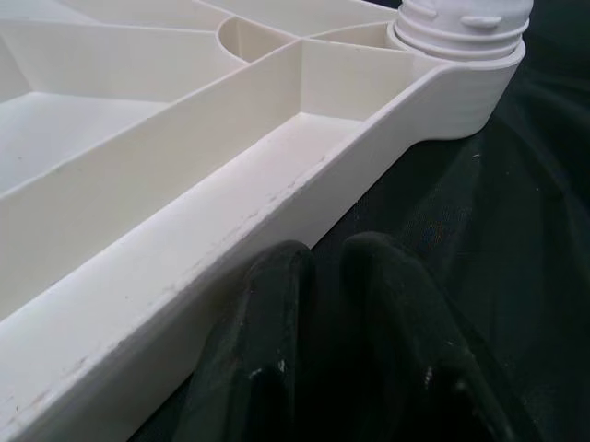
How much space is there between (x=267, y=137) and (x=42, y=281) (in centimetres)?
10.4

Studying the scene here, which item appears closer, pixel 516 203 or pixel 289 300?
pixel 289 300

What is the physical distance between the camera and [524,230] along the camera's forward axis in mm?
135

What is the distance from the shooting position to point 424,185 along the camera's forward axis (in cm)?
16.0

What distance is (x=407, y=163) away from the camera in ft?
0.534

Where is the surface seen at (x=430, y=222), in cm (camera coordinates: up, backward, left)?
(-0.2, -15.2, -5.5)

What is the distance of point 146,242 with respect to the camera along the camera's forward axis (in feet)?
0.414

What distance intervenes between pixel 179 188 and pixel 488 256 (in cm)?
11.3

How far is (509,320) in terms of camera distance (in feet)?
0.357

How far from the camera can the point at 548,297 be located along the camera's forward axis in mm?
115

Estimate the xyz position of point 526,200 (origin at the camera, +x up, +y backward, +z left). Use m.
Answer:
(0.006, -0.147, -0.092)

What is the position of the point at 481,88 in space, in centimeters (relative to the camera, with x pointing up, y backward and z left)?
(5.7, -16.7, -8.4)

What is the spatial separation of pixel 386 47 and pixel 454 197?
0.243 feet

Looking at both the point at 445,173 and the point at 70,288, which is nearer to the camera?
the point at 70,288

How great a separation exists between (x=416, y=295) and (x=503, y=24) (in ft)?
0.390

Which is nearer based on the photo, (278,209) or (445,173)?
(278,209)

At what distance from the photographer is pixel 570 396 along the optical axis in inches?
3.68

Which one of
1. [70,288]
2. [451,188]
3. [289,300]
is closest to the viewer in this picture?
[289,300]

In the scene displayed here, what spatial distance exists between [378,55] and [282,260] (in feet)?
0.386

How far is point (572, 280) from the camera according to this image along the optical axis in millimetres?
117

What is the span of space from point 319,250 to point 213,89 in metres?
0.071

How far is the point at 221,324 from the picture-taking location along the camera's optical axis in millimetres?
65

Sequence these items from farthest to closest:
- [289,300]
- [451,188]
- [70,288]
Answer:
[451,188], [70,288], [289,300]
